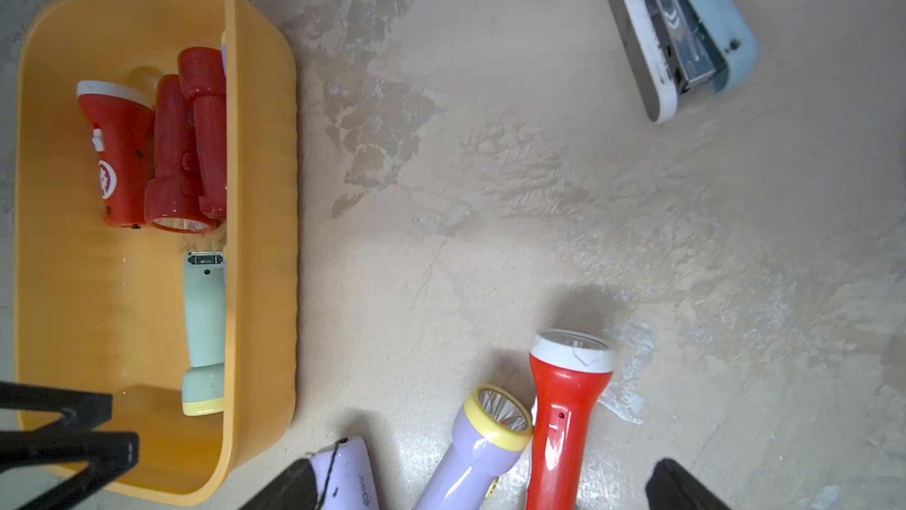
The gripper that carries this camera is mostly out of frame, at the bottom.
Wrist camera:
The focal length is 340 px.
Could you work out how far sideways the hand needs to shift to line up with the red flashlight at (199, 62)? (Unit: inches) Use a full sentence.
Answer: Relative to the jaws, the side-to-side position of the red flashlight at (199, 62) is 8.8in left.
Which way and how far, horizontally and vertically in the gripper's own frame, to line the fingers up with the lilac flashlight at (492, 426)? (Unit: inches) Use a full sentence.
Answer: The in-plane displacement from the gripper axis to the lilac flashlight at (492, 426) amounts to 0.1in right and 2.6in down.
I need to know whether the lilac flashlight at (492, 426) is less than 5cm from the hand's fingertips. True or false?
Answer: False.
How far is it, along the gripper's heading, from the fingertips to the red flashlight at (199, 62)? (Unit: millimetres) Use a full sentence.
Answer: Looking down the gripper's axis, the fingertips are behind the red flashlight at (199, 62) by 246mm.
